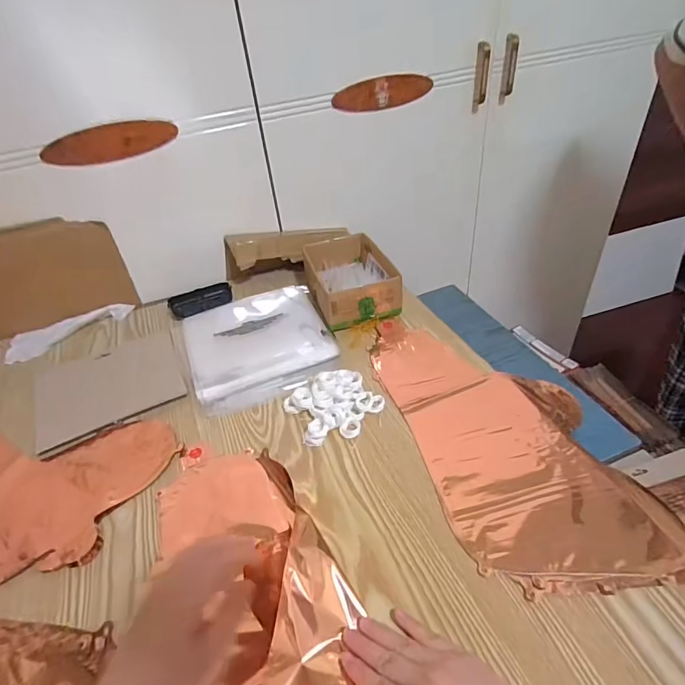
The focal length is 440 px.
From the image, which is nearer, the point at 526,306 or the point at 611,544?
the point at 611,544

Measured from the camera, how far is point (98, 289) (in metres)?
0.79

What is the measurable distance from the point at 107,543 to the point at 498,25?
1.04 m

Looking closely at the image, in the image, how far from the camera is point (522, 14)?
32.98 inches

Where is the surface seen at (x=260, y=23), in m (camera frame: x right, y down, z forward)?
(-0.128, -0.497, 0.679)

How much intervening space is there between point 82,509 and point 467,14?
0.98m

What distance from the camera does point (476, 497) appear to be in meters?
0.46

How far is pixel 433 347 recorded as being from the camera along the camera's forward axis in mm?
645

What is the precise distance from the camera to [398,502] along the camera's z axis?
1.537ft

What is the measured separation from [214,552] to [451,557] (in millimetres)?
233

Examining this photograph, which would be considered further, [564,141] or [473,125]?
[564,141]

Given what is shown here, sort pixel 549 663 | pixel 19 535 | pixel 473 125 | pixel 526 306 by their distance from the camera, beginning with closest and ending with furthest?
pixel 549 663, pixel 19 535, pixel 473 125, pixel 526 306

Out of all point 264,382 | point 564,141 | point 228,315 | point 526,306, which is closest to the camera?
point 264,382

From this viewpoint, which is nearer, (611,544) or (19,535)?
(611,544)

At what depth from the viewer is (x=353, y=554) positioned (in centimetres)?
43.0

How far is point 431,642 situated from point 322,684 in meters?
0.09

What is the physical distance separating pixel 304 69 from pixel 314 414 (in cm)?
58.5

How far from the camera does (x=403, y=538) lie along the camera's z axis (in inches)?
17.25

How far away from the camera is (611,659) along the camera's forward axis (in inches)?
13.60

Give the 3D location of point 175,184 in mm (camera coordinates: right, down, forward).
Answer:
(-361, -341, 939)

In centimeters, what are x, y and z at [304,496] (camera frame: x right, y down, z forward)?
(-4.2, 17.1, 48.5)

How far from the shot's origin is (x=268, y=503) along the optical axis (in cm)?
48.1

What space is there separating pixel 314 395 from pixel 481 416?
0.694 ft
